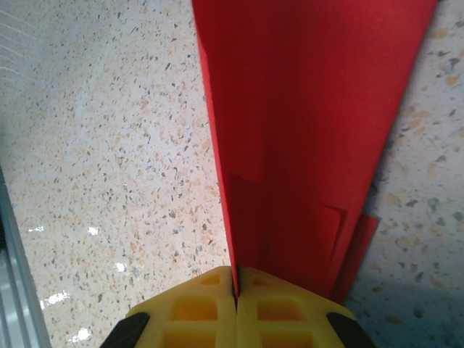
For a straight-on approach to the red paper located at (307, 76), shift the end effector twenty-four millimetres right and sixty millimetres up.
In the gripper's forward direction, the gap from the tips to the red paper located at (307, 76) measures thirty-four millimetres.
